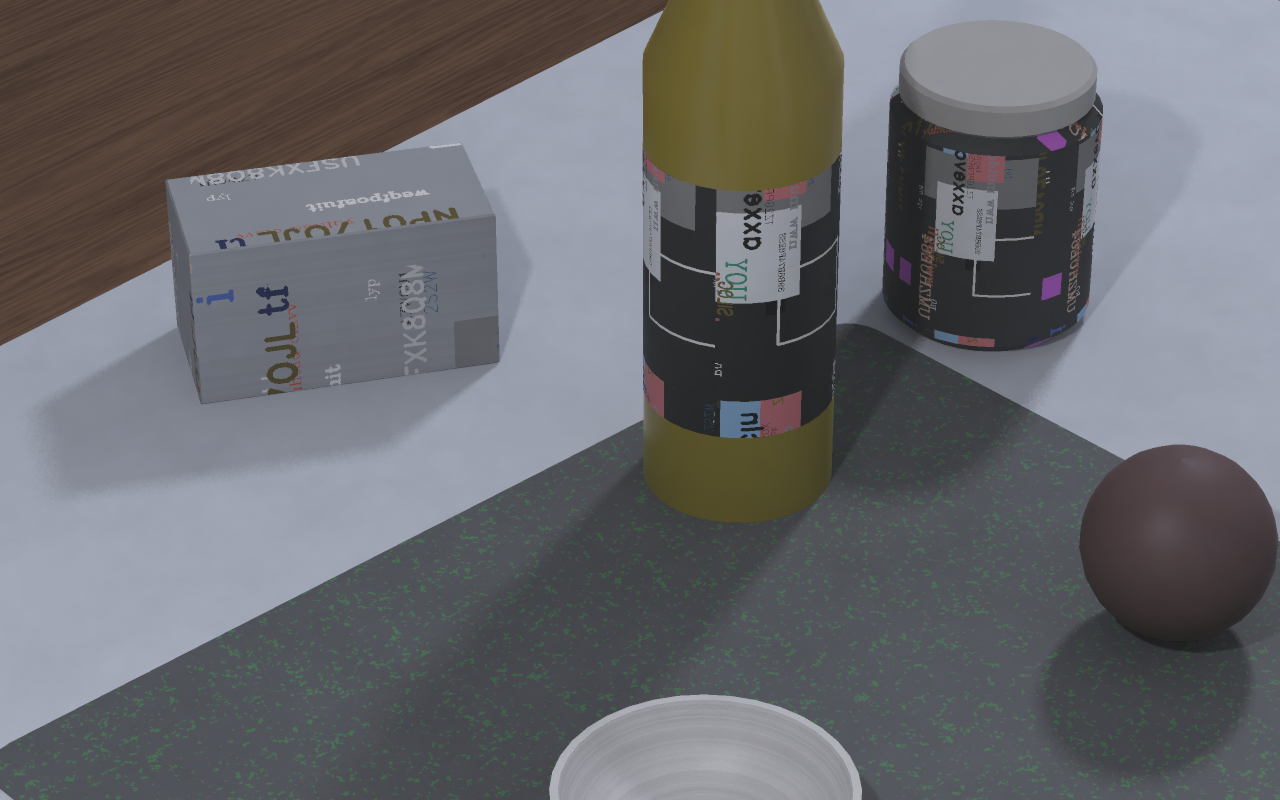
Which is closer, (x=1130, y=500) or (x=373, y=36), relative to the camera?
(x=1130, y=500)

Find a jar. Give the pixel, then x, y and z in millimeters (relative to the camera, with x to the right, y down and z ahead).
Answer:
[991, 185], at (144, -88, 1493)

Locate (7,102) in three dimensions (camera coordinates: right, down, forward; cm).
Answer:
(-54.2, -25.5, 311.0)

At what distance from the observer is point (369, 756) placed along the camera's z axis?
1310 mm

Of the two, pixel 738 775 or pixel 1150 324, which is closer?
pixel 738 775

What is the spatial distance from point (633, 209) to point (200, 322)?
244mm

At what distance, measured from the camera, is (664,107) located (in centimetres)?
135.1

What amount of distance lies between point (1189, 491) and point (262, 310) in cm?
39.9

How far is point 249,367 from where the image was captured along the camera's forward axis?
150.5 cm

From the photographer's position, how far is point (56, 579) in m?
1.404

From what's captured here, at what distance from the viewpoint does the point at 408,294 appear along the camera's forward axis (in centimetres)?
150.6

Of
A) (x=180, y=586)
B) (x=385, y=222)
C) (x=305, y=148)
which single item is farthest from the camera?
(x=305, y=148)

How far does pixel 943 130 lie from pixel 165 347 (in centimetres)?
34.3

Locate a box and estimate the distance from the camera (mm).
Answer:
(333, 272), 1491 mm

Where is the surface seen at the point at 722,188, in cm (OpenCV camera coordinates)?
(3.1, -7.9, 135.4)

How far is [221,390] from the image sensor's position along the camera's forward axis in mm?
1507

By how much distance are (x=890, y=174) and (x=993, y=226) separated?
55mm

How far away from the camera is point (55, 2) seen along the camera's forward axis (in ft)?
10.735

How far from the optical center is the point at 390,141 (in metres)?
3.050
